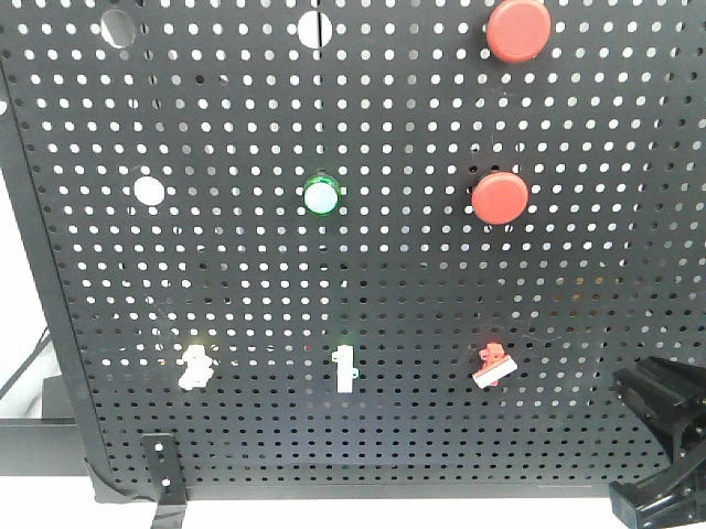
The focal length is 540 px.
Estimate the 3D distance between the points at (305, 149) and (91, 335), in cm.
24.9
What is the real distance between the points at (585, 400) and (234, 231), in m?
0.346
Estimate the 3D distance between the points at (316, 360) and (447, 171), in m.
0.197
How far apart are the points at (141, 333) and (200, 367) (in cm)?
5.9
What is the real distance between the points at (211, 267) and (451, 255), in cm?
18.9
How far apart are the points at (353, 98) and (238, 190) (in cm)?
10.6
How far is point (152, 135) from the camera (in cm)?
38.4
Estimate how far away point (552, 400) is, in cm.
49.4
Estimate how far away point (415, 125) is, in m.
0.380
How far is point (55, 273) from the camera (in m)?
0.435
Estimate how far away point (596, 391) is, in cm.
49.1
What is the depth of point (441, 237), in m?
0.416
